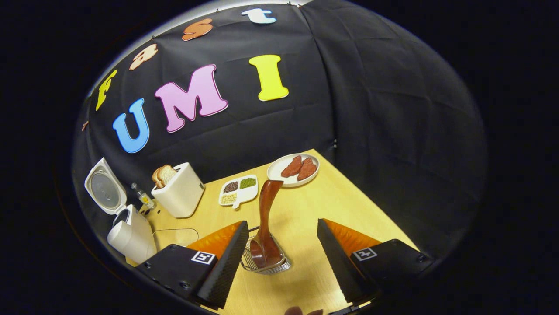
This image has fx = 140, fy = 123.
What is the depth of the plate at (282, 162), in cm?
51.8
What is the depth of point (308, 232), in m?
0.274
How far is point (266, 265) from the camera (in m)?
0.166
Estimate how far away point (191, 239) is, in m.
0.308
